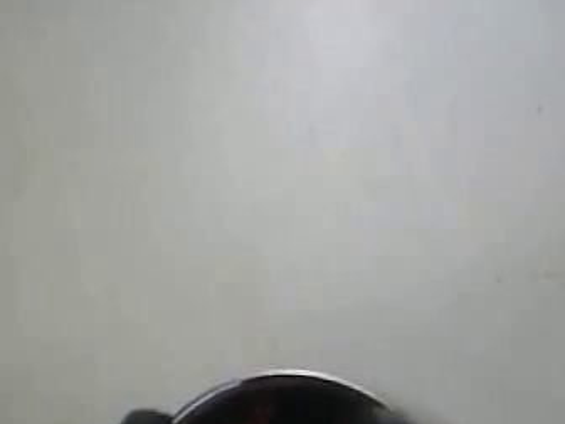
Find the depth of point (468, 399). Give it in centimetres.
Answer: 21.5 centimetres
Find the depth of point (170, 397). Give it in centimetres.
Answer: 24.2 centimetres
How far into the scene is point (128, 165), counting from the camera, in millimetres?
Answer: 279 millimetres
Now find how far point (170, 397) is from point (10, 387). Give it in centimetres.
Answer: 5.7 centimetres
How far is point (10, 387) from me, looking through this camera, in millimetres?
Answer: 262 millimetres
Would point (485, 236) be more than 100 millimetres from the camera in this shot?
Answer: Yes
